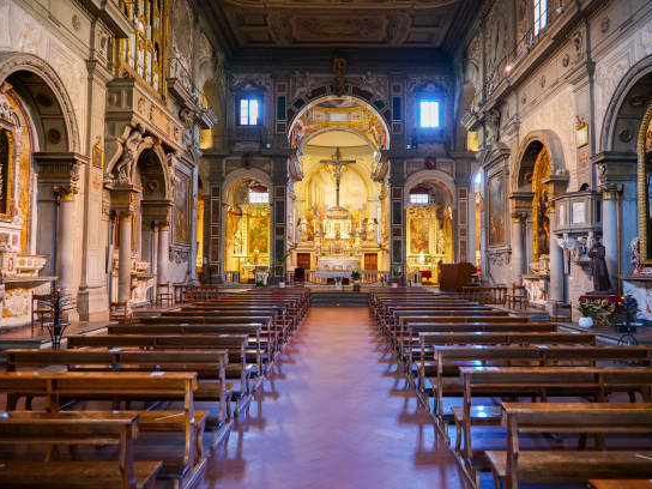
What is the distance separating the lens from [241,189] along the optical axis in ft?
93.9

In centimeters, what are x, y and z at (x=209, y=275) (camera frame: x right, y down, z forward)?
(-564, 148, 2311)

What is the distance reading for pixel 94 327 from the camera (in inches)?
369

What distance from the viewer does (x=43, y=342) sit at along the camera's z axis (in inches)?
301

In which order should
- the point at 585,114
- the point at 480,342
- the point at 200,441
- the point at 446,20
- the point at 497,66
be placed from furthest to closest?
the point at 446,20 → the point at 497,66 → the point at 585,114 → the point at 480,342 → the point at 200,441

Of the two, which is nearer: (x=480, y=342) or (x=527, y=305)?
(x=480, y=342)

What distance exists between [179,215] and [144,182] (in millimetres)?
2837

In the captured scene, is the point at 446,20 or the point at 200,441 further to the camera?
the point at 446,20

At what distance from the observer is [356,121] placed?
102ft

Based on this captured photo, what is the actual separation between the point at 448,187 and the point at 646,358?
20014mm

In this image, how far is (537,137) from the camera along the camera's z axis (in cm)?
1304

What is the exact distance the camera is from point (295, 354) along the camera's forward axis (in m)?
8.15

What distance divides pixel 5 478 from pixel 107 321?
29.0 feet

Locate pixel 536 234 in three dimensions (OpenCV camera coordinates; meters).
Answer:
(6.41, -0.31, 14.23)

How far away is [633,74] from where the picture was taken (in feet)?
29.1

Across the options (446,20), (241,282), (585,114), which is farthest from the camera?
(241,282)

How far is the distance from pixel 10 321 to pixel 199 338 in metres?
5.81

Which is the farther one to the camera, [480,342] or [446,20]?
[446,20]

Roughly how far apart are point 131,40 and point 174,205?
18.0 ft

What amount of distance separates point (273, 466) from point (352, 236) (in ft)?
93.5

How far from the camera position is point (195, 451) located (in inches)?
145

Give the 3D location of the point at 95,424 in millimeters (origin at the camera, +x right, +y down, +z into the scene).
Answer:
(-1086, 850, 2272)

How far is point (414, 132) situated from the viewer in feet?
77.7
